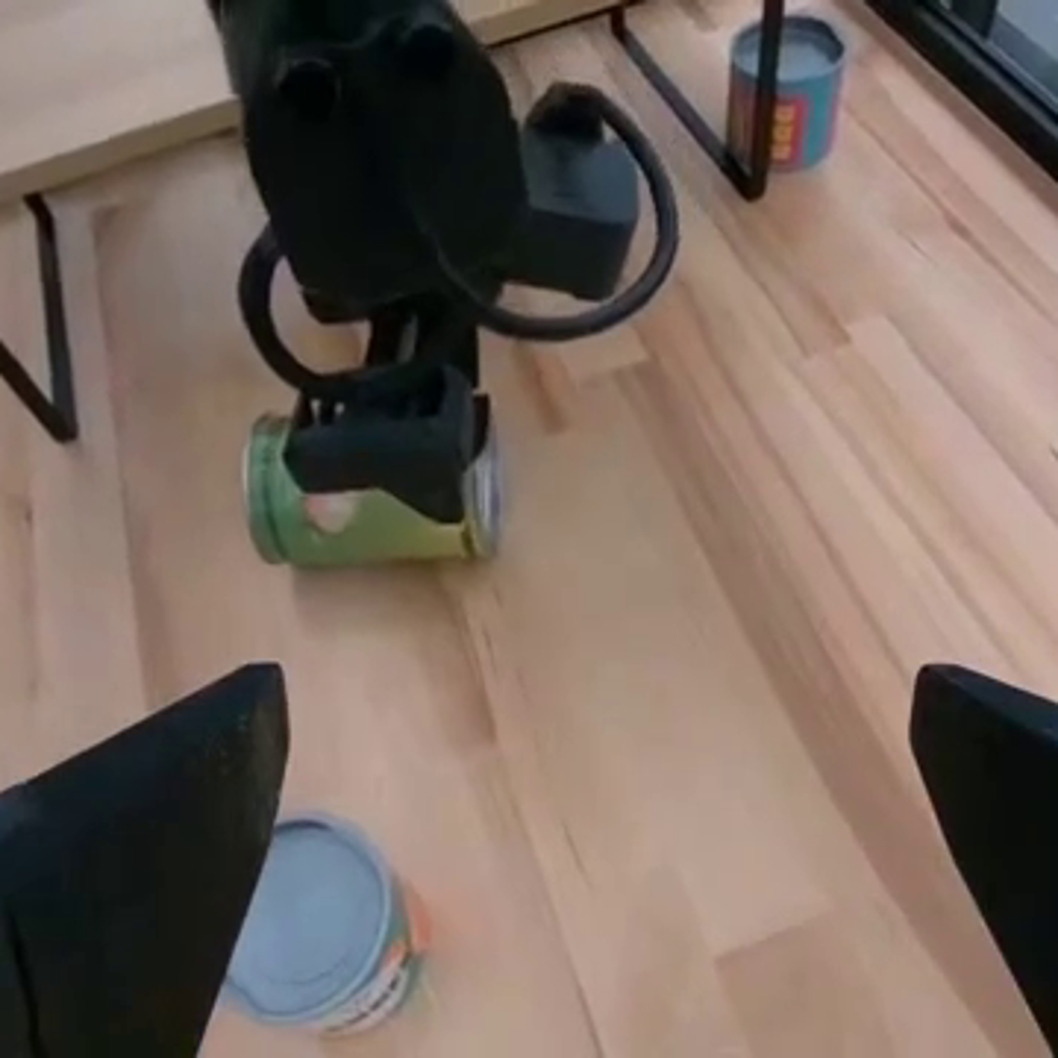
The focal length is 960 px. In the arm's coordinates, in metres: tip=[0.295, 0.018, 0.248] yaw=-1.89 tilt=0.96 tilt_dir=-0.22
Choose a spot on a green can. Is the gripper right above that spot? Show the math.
Green can: pixel (360, 527)
Spot straight below the gripper: (654, 1023)
Gap right in the picture ≈ -0.108 m
Gap up in the picture ≈ 0.180 m
Picture right, in the arm's axes = (cos(yaw), sin(yaw)) = (cos(-1.89), sin(-1.89)) = (-0.314, -0.949)
Picture up, in the arm's axes = (-sin(yaw), cos(yaw)) = (0.949, -0.314)
Move = gap right × picture right + gap up × picture up = -0.108 × (-0.314, -0.949) + 0.180 × (0.949, -0.314) = (0.205, 0.046) m
Goal = tip + move = (0.295, 0.018) + (0.205, 0.046) = (0.500, 0.064) m
Distance to move = √(0.205² + 0.046²) = 0.210 m
Lined up (within 0.02 m)? 0.210 ≥ 0.02, so no
